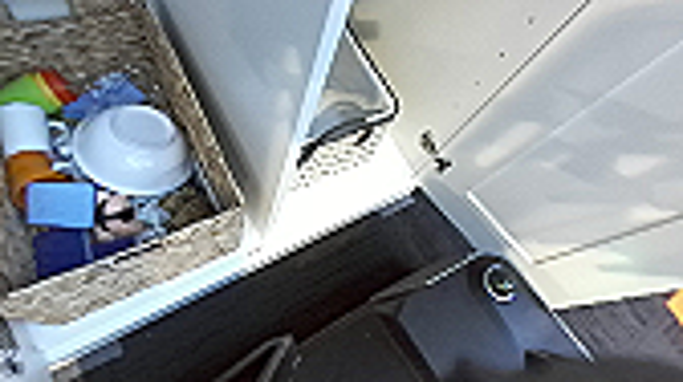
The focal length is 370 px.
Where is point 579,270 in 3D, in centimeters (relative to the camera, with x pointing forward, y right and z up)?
(67.9, 45.3, -13.0)

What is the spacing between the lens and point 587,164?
0.572 m

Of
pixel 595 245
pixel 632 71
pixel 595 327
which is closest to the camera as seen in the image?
pixel 632 71

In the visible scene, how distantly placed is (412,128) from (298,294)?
446 millimetres

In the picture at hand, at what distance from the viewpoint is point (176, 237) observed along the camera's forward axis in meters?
0.484

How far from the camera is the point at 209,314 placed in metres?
0.715

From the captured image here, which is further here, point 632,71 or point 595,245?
point 595,245

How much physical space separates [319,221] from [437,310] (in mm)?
320

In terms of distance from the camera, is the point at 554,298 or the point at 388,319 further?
the point at 554,298

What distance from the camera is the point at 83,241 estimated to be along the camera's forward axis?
0.584 metres

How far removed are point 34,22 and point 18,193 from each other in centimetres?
30.3

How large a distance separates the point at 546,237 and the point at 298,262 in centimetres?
50.2

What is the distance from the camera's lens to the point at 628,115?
0.497 metres

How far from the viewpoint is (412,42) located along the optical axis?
71.2cm

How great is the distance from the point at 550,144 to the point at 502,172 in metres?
0.112

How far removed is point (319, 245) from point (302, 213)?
10.4 cm

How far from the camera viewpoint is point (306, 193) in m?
0.794

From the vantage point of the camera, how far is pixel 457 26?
630 mm

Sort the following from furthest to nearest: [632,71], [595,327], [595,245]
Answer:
[595,327], [595,245], [632,71]

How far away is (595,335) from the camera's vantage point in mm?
953

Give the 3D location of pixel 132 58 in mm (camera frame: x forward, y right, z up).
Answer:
(732, -412, 285)

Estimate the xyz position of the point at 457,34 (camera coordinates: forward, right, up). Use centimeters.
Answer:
(63.6, 21.0, 29.0)

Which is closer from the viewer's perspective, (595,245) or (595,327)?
(595,245)
